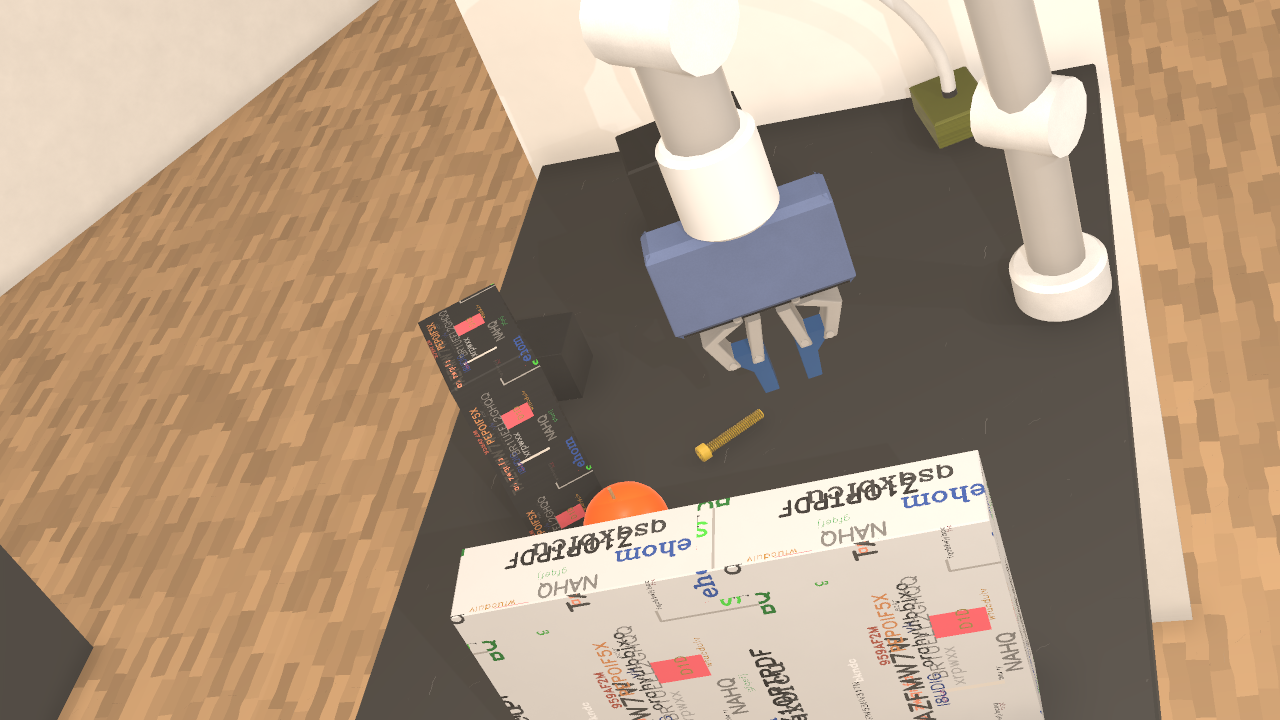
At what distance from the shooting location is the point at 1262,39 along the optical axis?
2.590 meters

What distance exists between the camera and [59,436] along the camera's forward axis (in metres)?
2.902

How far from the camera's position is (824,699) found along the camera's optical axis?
0.862 meters

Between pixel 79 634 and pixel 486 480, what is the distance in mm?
1465

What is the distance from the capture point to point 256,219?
10.721 feet

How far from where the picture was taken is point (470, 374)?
1019mm

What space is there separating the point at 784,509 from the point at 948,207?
516 mm

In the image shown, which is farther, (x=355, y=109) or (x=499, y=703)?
(x=355, y=109)

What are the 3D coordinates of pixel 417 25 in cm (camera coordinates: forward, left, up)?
(371.0, 53.9, 81.1)

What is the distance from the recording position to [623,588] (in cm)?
80.5

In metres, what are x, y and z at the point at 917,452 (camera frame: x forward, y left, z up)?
(1.061, -0.192, -0.064)

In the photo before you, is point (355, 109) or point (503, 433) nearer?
point (503, 433)

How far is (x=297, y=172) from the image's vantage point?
11.030 feet

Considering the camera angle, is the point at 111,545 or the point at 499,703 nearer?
the point at 499,703

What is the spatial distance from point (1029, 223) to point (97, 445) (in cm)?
219.6

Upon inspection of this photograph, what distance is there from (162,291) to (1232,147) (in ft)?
6.819

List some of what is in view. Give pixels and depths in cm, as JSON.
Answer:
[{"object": "box", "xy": [512, 410], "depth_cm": 103.9}]

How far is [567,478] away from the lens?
3.570ft
